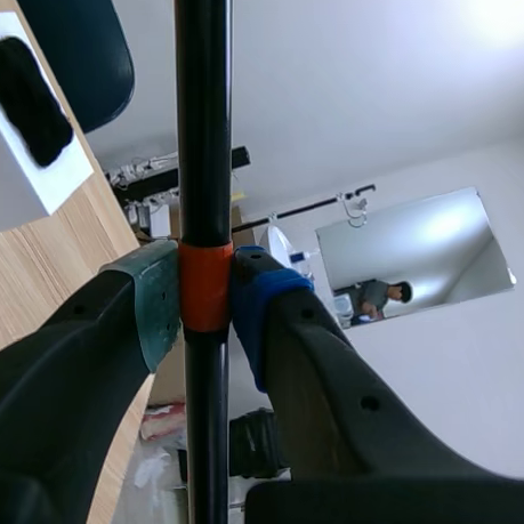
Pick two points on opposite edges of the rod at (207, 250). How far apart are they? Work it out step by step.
True span ≈ 1.3 cm
Opposite edges: (178, 250), (232, 250)
Span in the image = 232 - 178 = 54 px
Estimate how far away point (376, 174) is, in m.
2.549
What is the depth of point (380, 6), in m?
1.544
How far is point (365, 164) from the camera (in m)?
2.440
